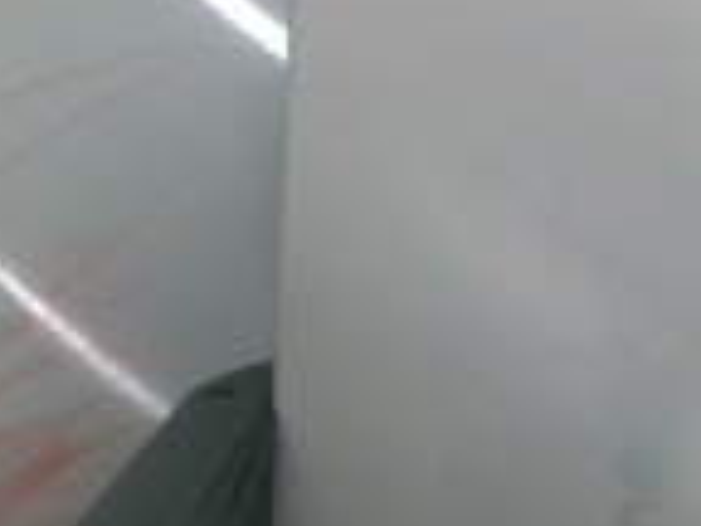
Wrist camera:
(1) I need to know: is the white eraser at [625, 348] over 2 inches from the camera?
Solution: Yes.
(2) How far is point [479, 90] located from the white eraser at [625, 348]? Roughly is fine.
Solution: 1 inch.
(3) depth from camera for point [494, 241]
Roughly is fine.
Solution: 3 inches.
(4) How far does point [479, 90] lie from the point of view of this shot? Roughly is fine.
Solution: 4 inches.
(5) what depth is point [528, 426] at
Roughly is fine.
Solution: 3 inches.
